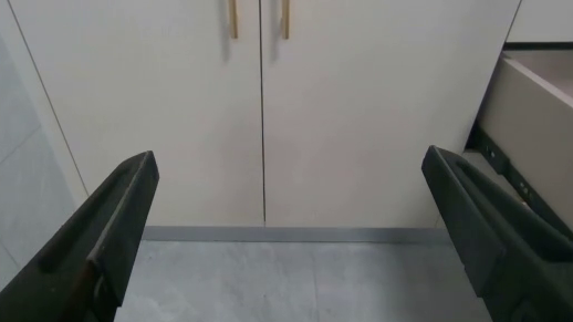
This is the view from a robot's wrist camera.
[request] Work out which of pixel (287, 239) and the grey tiled floor near (243, 294) is closer to the camera. Reply in plain English.
[reply] Pixel (287, 239) and the grey tiled floor near (243, 294) differ in depth, and the closer of them is the grey tiled floor near (243, 294).
[request] depth check: pixel (331, 228) beyond pixel (230, 34)?
[reply] yep
[request] does the pale cupboard doors near (257, 95) sit further than 1000mm away from the lens
[reply] nope
[request] how much behind pixel (489, 106) is pixel (237, 203)
(in mm) Reply in plain English.
[reply] Pixel (237, 203) is farther from the camera than pixel (489, 106) by 144mm.
[request] What is the depth value of pixel (356, 75)? (in mm) Reply in plain English.
[reply] The range from the camera to pixel (356, 75) is 653mm.
